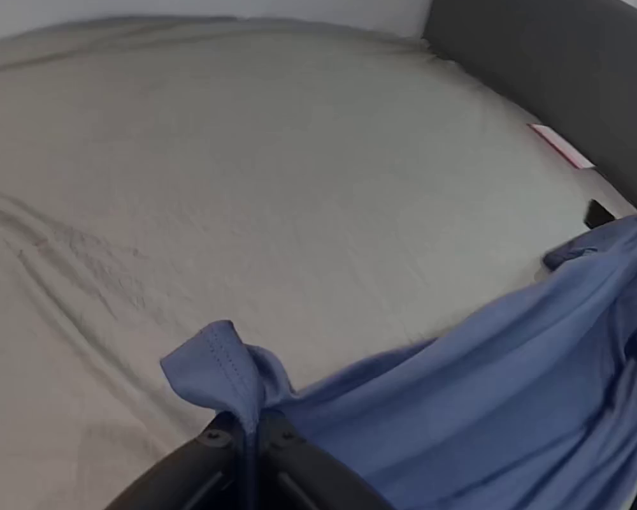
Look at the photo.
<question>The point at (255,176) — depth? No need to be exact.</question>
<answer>Approx. 48cm.</answer>
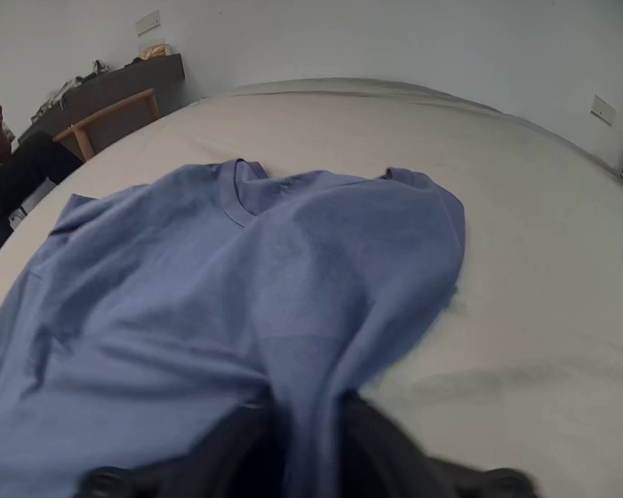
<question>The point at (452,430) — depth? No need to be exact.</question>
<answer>Approx. 9cm.</answer>
